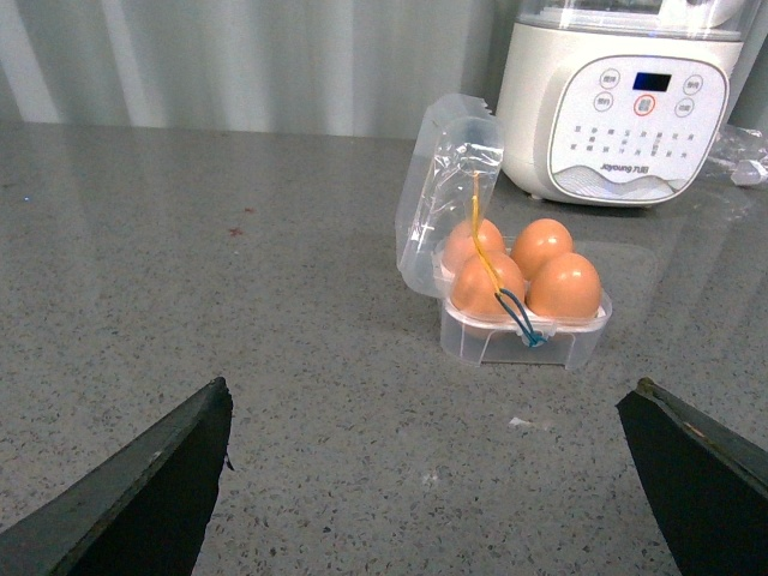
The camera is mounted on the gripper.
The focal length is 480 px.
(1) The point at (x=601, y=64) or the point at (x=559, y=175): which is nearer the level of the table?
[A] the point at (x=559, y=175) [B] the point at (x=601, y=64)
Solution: A
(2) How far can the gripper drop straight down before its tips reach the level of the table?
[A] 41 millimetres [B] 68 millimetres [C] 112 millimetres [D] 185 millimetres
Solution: C
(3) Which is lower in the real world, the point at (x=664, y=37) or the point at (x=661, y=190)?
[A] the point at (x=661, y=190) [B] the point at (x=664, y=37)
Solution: A
